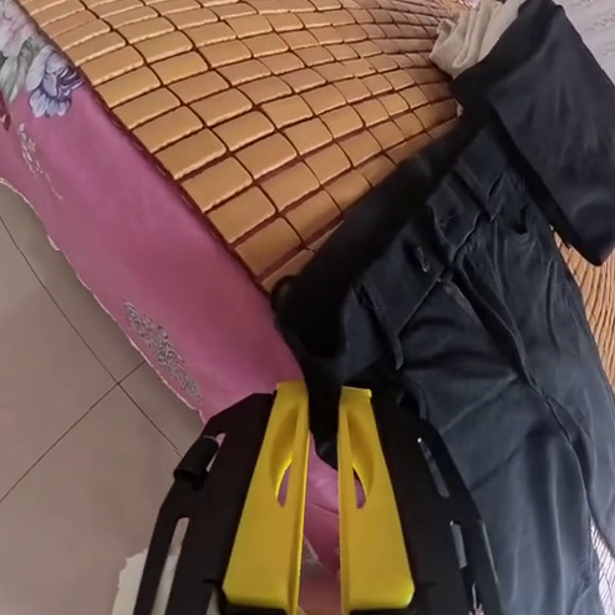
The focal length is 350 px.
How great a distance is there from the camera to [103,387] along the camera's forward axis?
53.0cm

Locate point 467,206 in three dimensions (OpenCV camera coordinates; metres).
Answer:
(0.118, -0.081, 0.247)

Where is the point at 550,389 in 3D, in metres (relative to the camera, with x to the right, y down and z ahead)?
(0.208, 0.061, 0.250)

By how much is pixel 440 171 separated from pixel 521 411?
19.2cm

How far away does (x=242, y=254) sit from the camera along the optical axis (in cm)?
17.6

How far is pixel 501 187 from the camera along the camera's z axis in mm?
282

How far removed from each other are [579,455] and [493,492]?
0.118 m

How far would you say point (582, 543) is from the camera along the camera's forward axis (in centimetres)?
24.8

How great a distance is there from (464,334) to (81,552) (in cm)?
65.1

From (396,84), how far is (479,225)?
15.2cm

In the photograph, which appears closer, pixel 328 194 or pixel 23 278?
pixel 328 194

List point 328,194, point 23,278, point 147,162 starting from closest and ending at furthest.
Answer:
point 147,162
point 328,194
point 23,278

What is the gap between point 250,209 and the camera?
0.184m

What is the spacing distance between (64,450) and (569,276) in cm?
76.1

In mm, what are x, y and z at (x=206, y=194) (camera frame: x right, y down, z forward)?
(-51, -59, 174)

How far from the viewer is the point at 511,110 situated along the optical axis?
0.255 metres

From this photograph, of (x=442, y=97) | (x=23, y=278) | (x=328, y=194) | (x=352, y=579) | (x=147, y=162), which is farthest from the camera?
(x=23, y=278)

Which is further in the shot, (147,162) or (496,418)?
(496,418)

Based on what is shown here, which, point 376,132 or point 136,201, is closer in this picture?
point 136,201

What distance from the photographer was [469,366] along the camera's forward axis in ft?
0.704

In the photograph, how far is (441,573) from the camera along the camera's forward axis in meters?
0.052

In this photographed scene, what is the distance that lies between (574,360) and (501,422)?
15.3cm

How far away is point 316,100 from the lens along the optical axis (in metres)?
0.228
